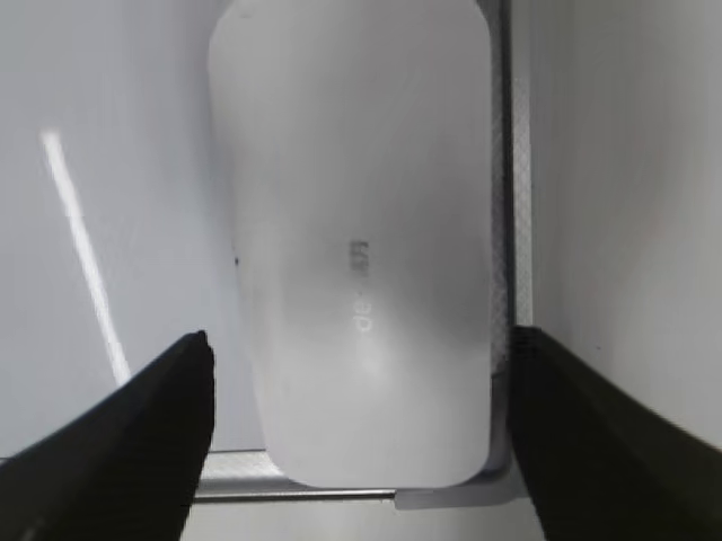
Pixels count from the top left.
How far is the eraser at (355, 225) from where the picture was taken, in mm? 128 millimetres.
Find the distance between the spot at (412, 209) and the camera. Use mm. 127 millimetres.
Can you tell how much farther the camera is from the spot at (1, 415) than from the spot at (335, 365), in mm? 56 millimetres.
